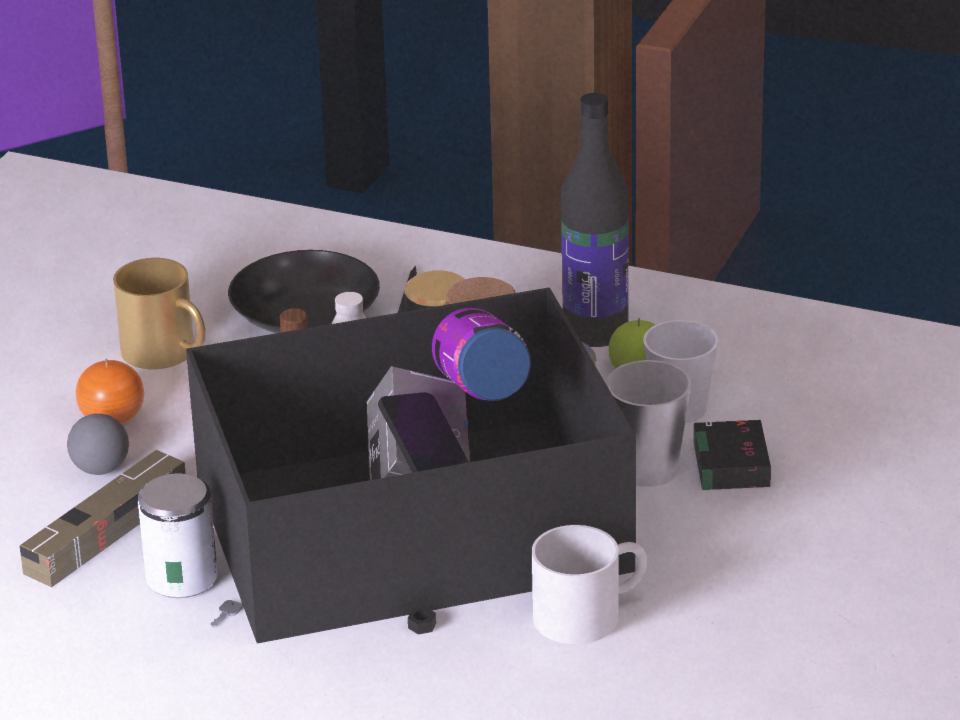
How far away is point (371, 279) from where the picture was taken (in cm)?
372.7

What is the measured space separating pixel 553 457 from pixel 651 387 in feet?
0.92

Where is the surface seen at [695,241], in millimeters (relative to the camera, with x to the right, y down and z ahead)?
(356, -196, 5258)

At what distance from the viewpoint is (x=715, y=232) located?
5.36 meters

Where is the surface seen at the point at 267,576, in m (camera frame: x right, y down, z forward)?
(-0.211, 0.215, 3.158)

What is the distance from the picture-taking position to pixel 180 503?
3.22m

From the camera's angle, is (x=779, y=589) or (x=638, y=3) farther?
(x=638, y=3)

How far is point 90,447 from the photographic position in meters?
3.41

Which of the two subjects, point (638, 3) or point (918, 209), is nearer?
point (918, 209)

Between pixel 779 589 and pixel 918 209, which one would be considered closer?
pixel 779 589

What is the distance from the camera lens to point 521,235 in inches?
200.31

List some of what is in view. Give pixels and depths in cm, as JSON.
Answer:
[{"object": "bottle", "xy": [595, 232], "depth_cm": 356.6}, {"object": "nut", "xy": [421, 620], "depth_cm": 320.1}]

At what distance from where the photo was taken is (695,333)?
3.52m

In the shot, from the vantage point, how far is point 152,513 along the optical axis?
3209mm

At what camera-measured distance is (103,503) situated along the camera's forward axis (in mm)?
3344

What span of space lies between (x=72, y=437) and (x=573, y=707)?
67.2cm

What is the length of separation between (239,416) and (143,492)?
0.677 ft

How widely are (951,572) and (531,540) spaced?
436 mm
